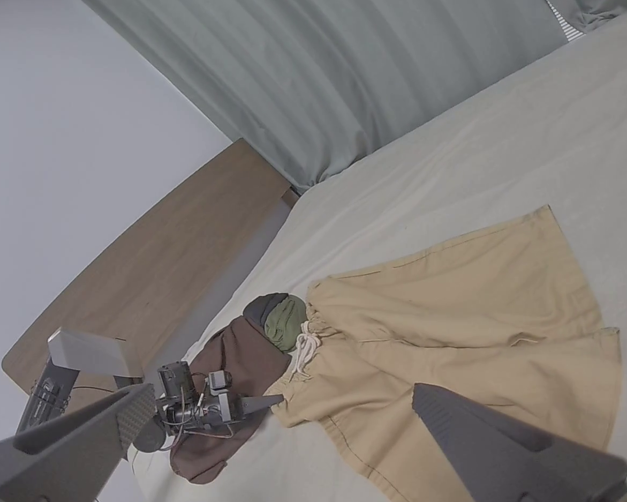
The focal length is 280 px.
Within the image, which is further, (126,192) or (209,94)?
(209,94)

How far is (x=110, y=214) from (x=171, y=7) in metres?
1.075

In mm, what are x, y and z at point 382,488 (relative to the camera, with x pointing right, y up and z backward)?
(80, -251, -239)

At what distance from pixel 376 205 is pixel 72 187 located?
1.168 metres

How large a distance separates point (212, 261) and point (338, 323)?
863mm

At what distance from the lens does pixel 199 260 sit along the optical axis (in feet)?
3.559

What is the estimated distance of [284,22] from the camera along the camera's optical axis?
94.6 centimetres

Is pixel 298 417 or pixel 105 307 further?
pixel 105 307

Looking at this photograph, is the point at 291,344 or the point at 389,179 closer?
the point at 291,344

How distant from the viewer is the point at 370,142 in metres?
1.229

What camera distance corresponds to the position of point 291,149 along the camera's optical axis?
1.408 m

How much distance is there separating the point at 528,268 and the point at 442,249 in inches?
6.30

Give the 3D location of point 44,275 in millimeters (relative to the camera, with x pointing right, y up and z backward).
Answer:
(-962, -90, -726)

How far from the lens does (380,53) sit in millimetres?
948

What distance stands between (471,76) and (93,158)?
5.201 ft

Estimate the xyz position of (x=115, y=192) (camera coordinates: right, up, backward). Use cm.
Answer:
(-83.2, 25.0, -98.9)

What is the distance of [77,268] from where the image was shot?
2.666 ft

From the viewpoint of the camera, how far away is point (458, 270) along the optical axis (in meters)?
0.397

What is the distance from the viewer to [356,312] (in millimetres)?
379

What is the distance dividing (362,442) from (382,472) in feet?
0.137

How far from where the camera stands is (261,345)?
22.82 inches

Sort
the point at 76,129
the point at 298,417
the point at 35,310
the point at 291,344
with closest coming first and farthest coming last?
the point at 298,417, the point at 291,344, the point at 35,310, the point at 76,129

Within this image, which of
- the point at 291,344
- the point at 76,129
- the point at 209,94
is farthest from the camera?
the point at 209,94
